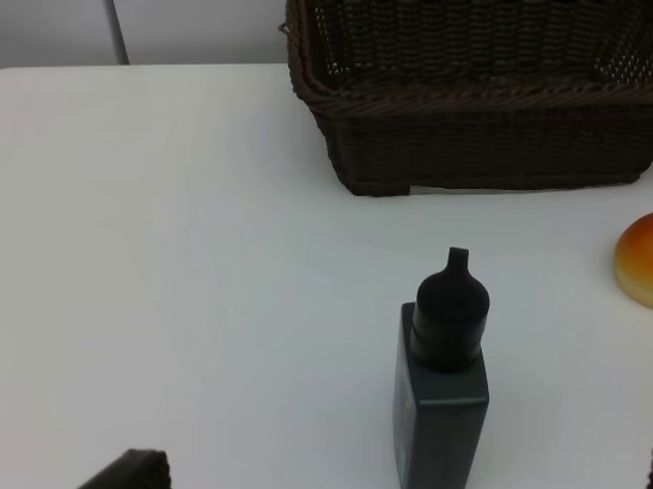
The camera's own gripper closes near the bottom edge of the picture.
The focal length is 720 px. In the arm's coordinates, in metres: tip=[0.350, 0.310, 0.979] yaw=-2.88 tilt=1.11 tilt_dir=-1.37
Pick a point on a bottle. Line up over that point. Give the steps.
Bottle: pixel (443, 396)
Going straight down, the gripper lands: below the picture
Gap right in the picture ≈ 0.035 m
Gap up in the picture ≈ 0.100 m
Picture right, in the arm's axes = (cos(yaw), sin(yaw)) = (cos(-2.88), sin(-2.88)) = (-0.966, -0.259)
Picture up, in the arm's axes = (-sin(yaw), cos(yaw)) = (0.259, -0.966)
Move = gap right × picture right + gap up × picture up = 0.035 × (-0.966, -0.259) + 0.100 × (0.259, -0.966) = (-0.008, -0.106) m
New position = tip + move = (0.350, 0.310) + (-0.008, -0.106) = (0.342, 0.204) m
Length of the move = √((-0.008)² + (-0.106)²) = 0.106 m
Lined up before moving (within 0.02 m)? 0.106 ≥ 0.02, so no
